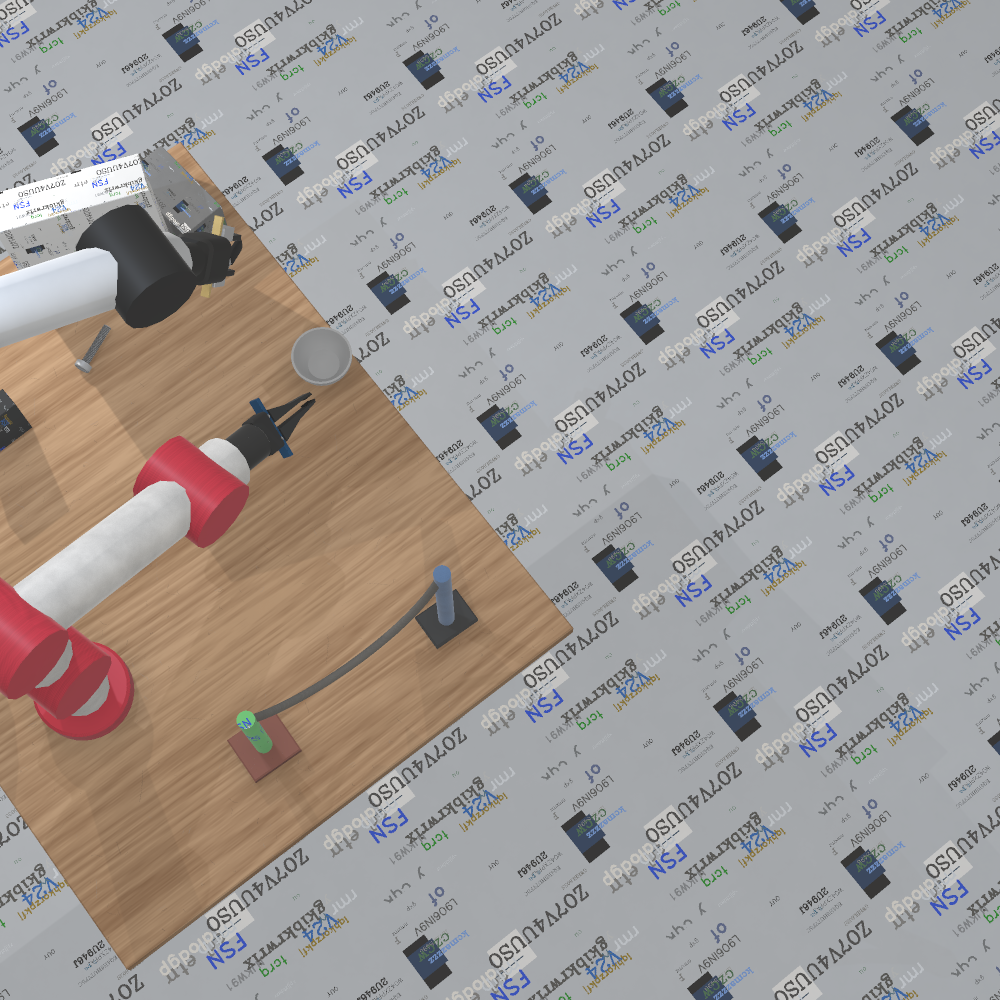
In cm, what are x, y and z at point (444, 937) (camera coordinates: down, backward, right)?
(77.9, -315.6, -9.9)

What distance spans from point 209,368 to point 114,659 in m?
0.436

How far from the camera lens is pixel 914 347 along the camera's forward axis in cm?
350.0

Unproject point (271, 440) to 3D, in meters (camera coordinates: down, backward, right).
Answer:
(-0.077, -2.286, -0.295)

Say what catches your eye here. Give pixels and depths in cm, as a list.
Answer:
- bowl (321, 356): 248.6 cm
- box (180, 195): 248.3 cm

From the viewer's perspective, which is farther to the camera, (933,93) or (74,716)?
(933,93)

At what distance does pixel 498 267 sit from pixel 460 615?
1.337 metres

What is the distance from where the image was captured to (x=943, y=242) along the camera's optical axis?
11.709 feet

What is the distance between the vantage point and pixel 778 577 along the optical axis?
3.358m

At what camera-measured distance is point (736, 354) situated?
3494 millimetres

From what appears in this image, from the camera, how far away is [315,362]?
97.77 inches

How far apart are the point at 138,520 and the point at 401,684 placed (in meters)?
0.449

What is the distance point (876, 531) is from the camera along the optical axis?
338.6 cm

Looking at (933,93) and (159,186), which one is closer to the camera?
(159,186)

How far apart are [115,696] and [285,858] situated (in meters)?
0.976

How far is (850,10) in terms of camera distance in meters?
3.729

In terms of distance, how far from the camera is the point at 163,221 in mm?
2440
